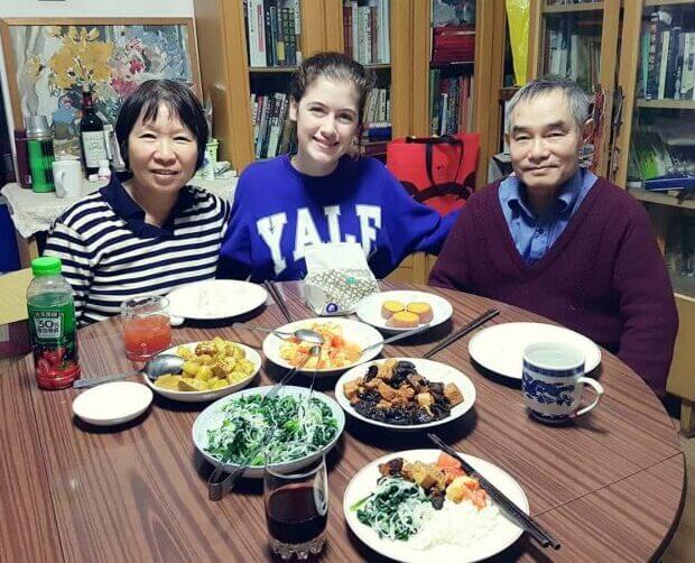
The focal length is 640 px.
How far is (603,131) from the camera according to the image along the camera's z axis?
8.61ft

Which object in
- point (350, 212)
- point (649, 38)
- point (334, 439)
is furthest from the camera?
point (649, 38)

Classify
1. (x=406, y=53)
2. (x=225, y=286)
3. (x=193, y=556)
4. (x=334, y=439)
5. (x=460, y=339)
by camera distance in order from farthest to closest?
(x=406, y=53)
(x=225, y=286)
(x=460, y=339)
(x=334, y=439)
(x=193, y=556)

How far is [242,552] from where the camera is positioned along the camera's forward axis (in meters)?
0.76

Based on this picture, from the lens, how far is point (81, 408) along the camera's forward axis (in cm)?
106

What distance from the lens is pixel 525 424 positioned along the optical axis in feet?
3.36

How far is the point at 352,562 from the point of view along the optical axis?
75cm

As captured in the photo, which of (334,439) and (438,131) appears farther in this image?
(438,131)

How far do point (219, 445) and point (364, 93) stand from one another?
4.20 feet

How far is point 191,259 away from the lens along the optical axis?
177cm

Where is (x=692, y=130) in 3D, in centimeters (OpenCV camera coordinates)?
(137, -60, 254)

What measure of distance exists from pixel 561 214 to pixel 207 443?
113cm

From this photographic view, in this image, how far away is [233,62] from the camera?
9.23 ft

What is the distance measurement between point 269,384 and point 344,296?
0.40 m

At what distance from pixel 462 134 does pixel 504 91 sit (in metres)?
0.32

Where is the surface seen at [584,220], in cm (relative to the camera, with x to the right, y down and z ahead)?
(60, -15, 161)

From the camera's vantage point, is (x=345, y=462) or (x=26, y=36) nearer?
(x=345, y=462)

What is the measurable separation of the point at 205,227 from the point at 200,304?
1.19ft

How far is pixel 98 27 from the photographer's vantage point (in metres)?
2.77

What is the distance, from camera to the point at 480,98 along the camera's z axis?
3.33 metres

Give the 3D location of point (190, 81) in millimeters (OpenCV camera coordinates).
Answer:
(-743, -944, 3018)

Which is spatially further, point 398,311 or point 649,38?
point 649,38

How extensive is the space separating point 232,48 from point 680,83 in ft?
6.05
